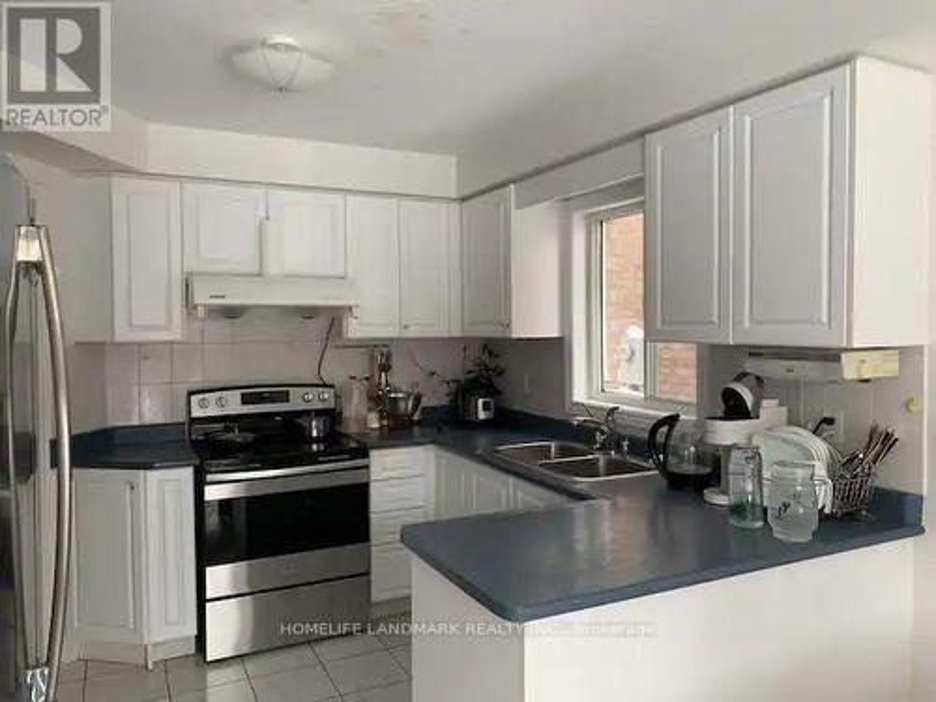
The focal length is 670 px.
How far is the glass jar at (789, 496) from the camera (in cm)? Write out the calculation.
Edge pixels: (795, 460), (792, 542)
Actual size: about 22.4 cm
Apparent size = sqrt((795 - 792)^2 + (542 - 460)^2) = 82 px
Depth = focal length * actual size / apparent size = 670 * 22.4 / 82 = 183.0 cm
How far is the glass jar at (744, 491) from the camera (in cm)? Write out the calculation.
Edge pixels: (743, 444), (746, 528)
Actual size: about 24.1 cm
Apparent size = sqrt((746 - 743)^2 + (528 - 444)^2) = 84 px
Depth = focal length * actual size / apparent size = 670 * 24.1 / 84 = 192.2 cm
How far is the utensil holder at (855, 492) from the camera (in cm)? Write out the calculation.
Edge pixels: (854, 474), (854, 515)
Actual size: about 11.9 cm
Apparent size = 515 - 474 = 41 px
Depth = focal length * actual size / apparent size = 670 * 11.9 / 41 = 194.5 cm
